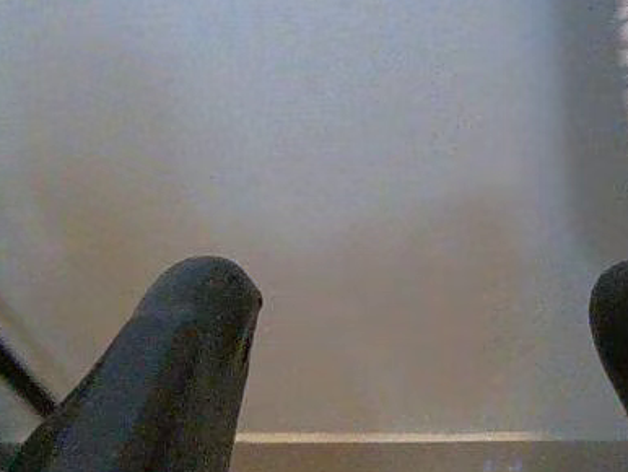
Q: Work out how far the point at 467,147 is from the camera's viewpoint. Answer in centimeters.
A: ~50.1 cm
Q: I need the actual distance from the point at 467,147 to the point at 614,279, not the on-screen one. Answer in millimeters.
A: ~420 mm
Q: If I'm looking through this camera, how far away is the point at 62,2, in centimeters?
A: ~50.3 cm
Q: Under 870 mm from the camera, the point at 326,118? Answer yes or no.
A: yes
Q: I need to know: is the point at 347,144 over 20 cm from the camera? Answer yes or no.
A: yes
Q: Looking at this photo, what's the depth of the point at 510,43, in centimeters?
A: ~44.1 cm
